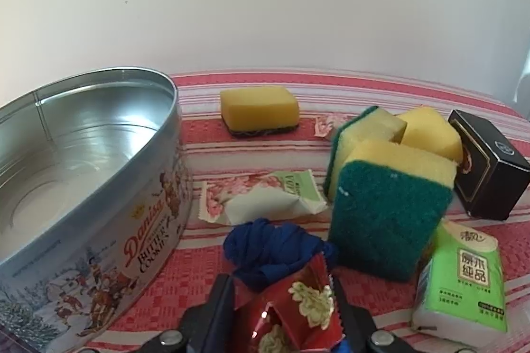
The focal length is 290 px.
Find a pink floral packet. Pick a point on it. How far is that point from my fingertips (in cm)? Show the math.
Where the fingertips would meet: at (276, 287), depth ≈ 13.1 cm
Pink floral packet: at (278, 195), depth ≈ 17.3 cm
Ahead = object depth - fingertip depth = 17.3 - 13.1 = 4.2 cm
Right of the fingertips ≈ 0.1 cm
Down from the fingertips ≈ -4.4 cm
Distance = sqrt(ahead^2 + right^2 + down^2) = sqrt(4.2^2 + 0.1^2 + (-4.4)^2) = 6.1 cm
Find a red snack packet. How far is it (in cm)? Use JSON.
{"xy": [291, 319], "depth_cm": 9.4}
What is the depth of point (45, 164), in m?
0.226
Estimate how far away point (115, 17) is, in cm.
34.5
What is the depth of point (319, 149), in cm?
25.6
